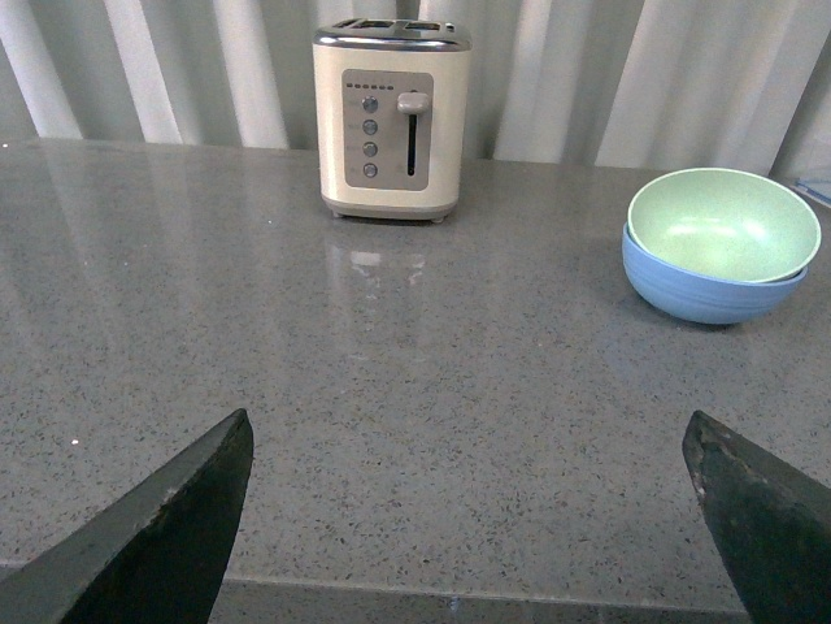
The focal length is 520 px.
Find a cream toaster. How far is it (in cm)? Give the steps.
Pixel: (391, 77)
Edges: (317, 114), (464, 123)
Apparent size = √((464 − 317)² + (123 − 114)²) = 147 px
Actual size ≈ 14.3 cm
Depth = focal length × actual size / apparent size = 520 × 14.3 / 147 = 50.6 cm
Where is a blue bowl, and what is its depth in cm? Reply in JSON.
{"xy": [696, 298], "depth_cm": 37.4}
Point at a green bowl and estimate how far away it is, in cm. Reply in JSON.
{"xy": [725, 224], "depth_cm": 43.9}
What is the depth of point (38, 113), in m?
0.782
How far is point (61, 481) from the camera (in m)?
0.263
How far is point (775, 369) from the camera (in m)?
0.366
